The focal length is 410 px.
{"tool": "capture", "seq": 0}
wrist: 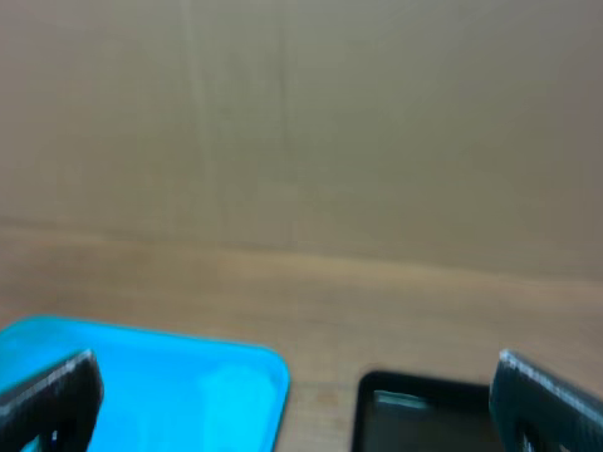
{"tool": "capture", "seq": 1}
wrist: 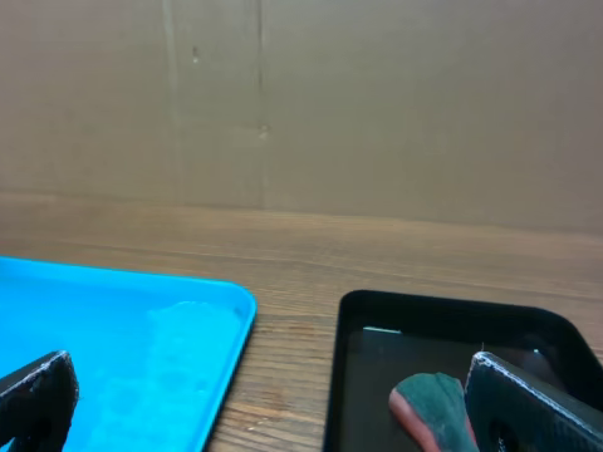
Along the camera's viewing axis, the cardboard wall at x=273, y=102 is 58.5 cm out.
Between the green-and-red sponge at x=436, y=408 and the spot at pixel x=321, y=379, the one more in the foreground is the green-and-red sponge at x=436, y=408.
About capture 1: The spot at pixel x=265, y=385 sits 32.8 cm from the camera.
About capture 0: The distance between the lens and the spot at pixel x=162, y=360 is 51.7 cm.
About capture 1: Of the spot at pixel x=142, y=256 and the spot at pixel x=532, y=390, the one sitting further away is the spot at pixel x=142, y=256.
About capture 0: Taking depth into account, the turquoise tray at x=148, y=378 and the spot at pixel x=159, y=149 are 36.8 cm apart.
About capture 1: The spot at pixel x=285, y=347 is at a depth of 36.9 cm.
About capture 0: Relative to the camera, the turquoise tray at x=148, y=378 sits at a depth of 49.5 cm.
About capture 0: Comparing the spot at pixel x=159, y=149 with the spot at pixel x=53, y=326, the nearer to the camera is the spot at pixel x=53, y=326.
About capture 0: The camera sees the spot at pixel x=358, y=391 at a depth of 43.3 cm.
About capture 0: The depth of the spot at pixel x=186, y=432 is 43.4 cm.
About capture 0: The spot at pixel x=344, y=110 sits 57.9 cm from the camera.
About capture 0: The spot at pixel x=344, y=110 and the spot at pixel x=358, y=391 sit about 36.8 cm from each other.
